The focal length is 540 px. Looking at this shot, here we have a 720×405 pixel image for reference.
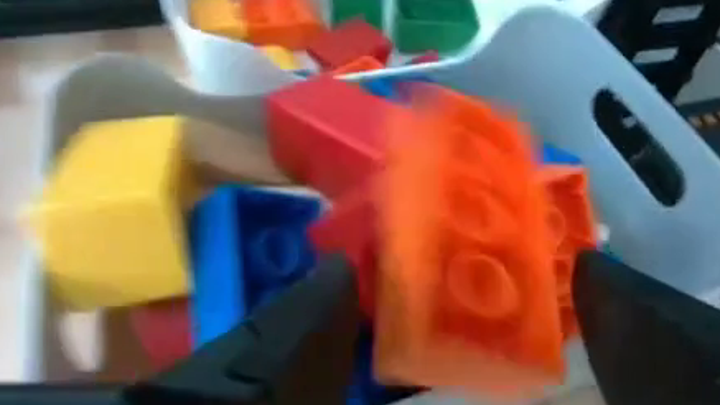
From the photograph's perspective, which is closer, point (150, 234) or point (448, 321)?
point (448, 321)

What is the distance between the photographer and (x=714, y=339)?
63 mm

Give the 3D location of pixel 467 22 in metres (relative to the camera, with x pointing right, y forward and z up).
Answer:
(0.062, 0.299, 0.104)

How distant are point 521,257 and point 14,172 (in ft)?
0.779

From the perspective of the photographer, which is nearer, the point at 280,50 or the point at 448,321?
the point at 448,321

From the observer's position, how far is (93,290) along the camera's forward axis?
0.462ft

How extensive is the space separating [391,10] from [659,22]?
24.6cm

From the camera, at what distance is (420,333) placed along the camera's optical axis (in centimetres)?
9.6

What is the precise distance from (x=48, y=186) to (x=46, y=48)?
20.9 cm

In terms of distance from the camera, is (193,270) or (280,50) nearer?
(193,270)

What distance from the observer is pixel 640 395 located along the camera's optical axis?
78mm

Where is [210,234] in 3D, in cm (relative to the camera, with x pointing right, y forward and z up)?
(-3.8, 14.3, -0.8)

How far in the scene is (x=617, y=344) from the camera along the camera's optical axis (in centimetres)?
8.4

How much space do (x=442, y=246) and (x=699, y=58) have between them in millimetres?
462

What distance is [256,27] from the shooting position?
27.4 centimetres

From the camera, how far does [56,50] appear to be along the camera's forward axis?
0.307 meters

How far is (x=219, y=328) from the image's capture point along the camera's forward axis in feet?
0.418

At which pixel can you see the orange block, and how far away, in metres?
[472,256], 0.104 metres
